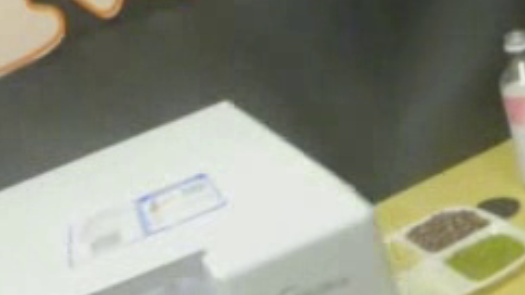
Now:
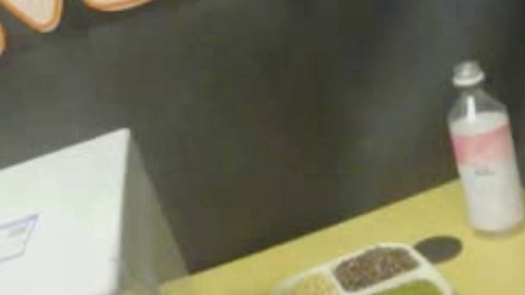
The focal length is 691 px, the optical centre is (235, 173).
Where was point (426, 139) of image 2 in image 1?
[467, 108]
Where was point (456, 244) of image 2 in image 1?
[514, 202]
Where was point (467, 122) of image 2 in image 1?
[519, 85]
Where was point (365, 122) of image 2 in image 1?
[411, 94]
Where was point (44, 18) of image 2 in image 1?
[105, 4]
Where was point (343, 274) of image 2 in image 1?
[419, 238]
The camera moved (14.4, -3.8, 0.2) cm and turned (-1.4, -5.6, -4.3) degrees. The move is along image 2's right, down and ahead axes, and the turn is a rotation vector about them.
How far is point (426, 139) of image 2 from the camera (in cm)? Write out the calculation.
In image 1: (467, 108)
Lens distortion: too large to triangulate
Estimated depth ~ 77.0 cm
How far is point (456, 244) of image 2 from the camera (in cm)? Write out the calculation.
In image 1: (514, 202)
Lens distortion: too large to triangulate
Estimated depth ~ 67.5 cm
